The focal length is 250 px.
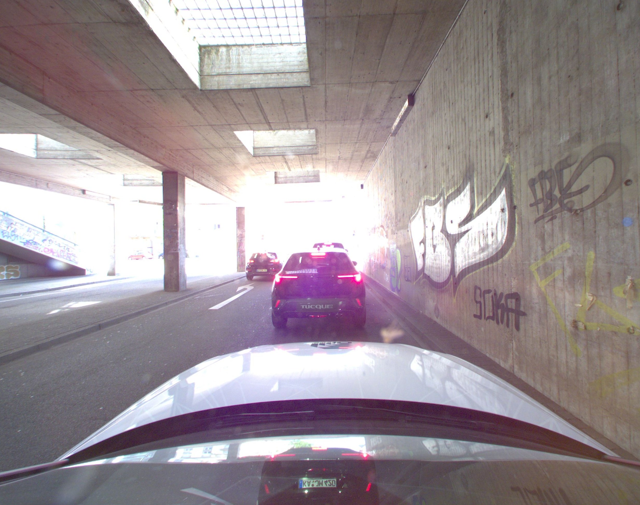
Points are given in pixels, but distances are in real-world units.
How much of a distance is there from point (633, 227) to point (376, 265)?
878 cm

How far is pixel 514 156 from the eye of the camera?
2622 mm

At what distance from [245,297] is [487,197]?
6932 millimetres

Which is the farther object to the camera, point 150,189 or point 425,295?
point 150,189

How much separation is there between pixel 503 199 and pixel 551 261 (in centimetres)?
88

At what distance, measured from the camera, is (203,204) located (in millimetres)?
17915

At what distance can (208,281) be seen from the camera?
11.5 meters

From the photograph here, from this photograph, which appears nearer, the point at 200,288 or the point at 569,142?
the point at 569,142

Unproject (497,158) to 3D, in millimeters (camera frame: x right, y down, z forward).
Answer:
(2119, -1100, 2881)

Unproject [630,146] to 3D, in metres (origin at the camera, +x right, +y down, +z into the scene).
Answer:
(2.10, -0.71, 1.60)

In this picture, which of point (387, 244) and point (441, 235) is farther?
point (387, 244)

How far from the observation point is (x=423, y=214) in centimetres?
523

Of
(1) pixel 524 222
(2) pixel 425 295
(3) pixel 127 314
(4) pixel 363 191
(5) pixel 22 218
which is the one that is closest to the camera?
(1) pixel 524 222

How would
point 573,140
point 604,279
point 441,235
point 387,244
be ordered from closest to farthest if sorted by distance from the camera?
1. point 604,279
2. point 573,140
3. point 441,235
4. point 387,244

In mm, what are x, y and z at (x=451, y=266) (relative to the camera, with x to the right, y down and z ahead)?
(2181, 230, 4065)

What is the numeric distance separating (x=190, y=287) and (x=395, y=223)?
7.71 metres

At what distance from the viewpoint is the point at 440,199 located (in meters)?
4.42

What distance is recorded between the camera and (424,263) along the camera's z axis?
5.17 m

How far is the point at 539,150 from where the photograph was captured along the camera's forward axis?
2312mm

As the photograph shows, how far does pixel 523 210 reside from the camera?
252 cm

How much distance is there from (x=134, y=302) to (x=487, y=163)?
8.50 metres

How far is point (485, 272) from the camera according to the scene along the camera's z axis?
3.18m

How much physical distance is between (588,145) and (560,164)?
233 millimetres
